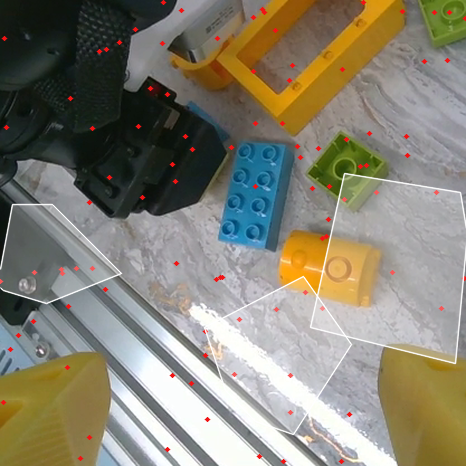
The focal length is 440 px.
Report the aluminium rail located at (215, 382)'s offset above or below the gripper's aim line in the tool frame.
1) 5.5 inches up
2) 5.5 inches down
2)
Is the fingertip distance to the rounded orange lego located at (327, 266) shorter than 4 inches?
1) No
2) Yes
1)
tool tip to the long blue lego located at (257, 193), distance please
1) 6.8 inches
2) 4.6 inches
1)
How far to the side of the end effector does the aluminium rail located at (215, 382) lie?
0.6 inches to the left
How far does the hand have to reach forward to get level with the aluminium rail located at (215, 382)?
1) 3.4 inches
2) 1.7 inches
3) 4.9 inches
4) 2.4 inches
3)
